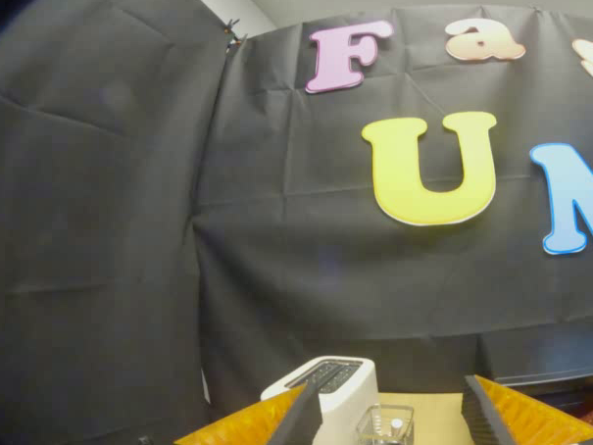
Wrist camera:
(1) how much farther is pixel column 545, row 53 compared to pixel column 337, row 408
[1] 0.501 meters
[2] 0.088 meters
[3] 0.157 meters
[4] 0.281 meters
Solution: 4
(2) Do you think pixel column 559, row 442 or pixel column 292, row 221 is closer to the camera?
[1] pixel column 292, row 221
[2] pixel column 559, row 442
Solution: 2
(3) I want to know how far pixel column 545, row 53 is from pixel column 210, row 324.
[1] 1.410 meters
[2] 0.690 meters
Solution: 1
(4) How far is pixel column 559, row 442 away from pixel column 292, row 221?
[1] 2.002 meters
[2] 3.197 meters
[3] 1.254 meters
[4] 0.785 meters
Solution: 4
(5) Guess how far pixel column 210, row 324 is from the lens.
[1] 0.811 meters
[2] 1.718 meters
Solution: 1
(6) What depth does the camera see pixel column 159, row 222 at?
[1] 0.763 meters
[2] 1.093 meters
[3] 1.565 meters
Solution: 1
